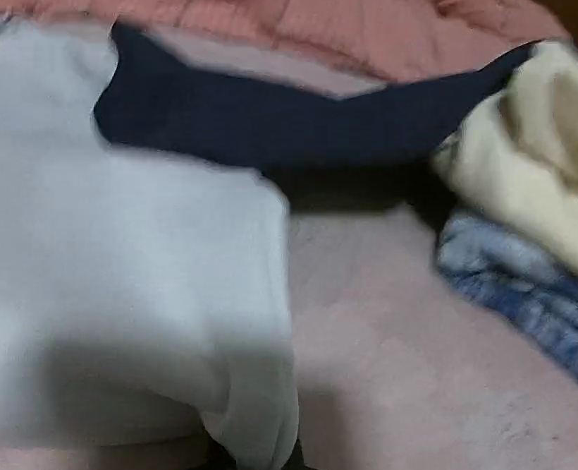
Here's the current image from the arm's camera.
Is pixel column 548, row 73 further back in the scene than pixel column 114, row 314?
Answer: yes
Where along the depth axis is pixel column 326, row 85, counting from the camera in mm? Just the number.
Answer: 426
Pixel column 499, row 122 vs pixel column 130, row 252: how much deeper into the scene is the first in mm? Just the number.
Answer: 45
